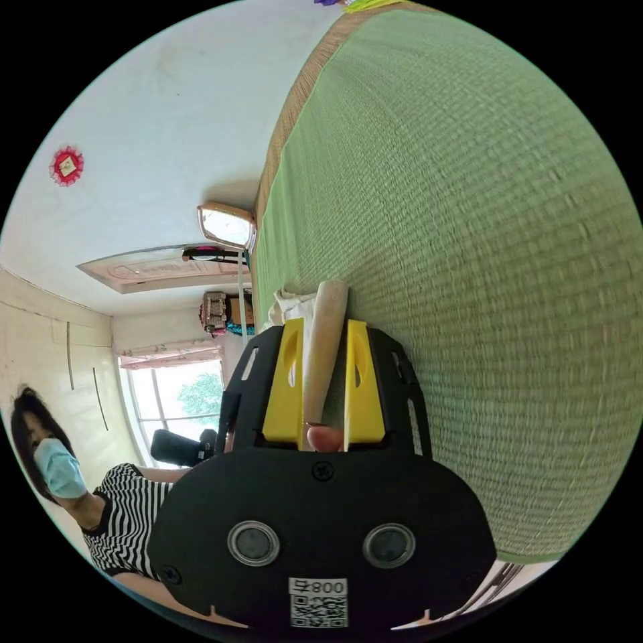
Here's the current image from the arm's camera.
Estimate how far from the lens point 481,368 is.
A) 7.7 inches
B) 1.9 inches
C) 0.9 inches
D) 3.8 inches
D
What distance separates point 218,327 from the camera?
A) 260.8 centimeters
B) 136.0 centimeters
A
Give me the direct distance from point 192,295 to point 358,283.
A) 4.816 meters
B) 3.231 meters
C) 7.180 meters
B
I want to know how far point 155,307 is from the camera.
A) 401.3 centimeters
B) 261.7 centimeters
B
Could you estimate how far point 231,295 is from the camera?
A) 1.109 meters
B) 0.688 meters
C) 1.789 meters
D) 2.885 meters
D
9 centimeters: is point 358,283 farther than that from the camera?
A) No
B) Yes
B
